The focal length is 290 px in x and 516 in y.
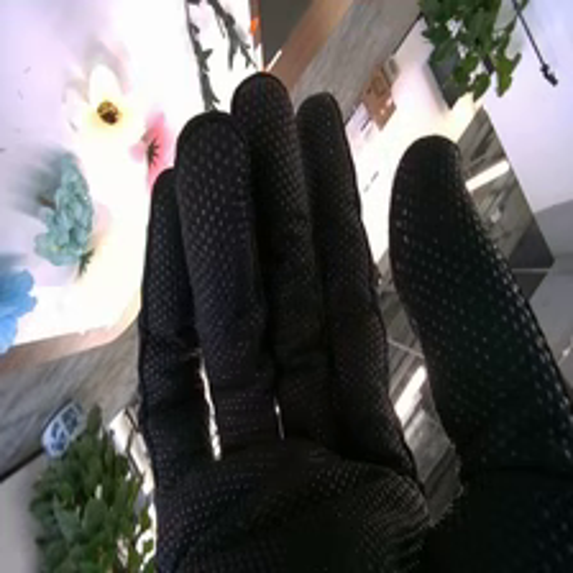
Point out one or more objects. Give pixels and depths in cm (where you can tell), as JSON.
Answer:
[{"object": "teal flower", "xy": [67, 216]}, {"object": "pink flower", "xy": [157, 144], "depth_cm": 28.8}, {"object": "cream flower", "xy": [108, 111]}, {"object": "blue flower", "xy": [14, 305]}]

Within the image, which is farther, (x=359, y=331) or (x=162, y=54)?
(x=162, y=54)

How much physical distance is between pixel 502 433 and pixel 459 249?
0.023 metres

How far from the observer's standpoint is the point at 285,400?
8.6cm

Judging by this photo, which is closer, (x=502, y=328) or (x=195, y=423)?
(x=502, y=328)

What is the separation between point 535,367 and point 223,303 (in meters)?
0.069

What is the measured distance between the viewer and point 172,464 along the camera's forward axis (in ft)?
0.308

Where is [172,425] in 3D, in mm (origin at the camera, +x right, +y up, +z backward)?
(-39, -27, -96)

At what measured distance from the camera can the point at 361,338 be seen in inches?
3.58

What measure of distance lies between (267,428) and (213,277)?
30 millimetres

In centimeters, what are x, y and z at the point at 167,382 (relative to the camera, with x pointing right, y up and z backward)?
(-4.1, -1.8, -9.6)

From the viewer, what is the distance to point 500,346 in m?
0.059

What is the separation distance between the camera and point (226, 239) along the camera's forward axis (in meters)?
0.072

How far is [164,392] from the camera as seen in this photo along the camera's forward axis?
96 mm

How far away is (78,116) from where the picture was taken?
0.210 m

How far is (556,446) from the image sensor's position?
0.185 feet
